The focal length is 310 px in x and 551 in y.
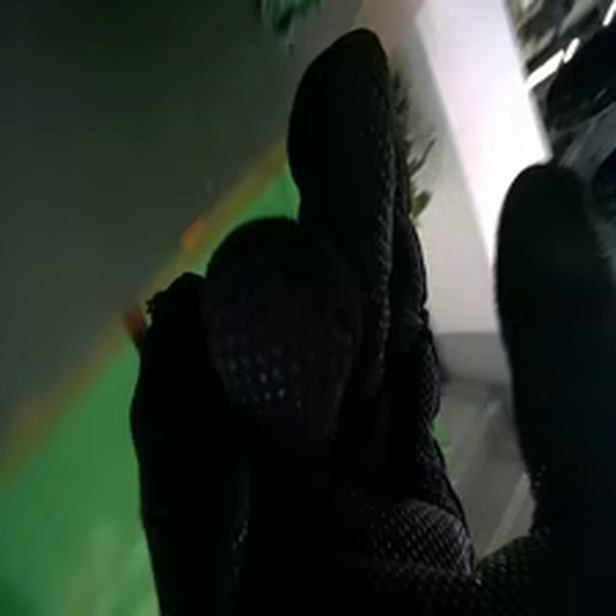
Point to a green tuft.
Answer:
(281, 15)

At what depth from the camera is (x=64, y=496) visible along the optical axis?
1.103 m

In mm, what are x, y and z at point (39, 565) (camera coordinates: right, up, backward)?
(-945, -509, -1076)

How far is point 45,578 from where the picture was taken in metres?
1.080

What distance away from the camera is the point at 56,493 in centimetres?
109.6

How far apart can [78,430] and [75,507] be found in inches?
6.14

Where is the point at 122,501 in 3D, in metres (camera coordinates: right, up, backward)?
(-0.713, -0.417, -1.165)

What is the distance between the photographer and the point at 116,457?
1.161 meters

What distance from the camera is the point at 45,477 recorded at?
108.6 cm

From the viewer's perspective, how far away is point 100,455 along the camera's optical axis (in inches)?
44.98

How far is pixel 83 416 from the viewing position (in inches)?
44.24

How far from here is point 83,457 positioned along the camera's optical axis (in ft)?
3.690
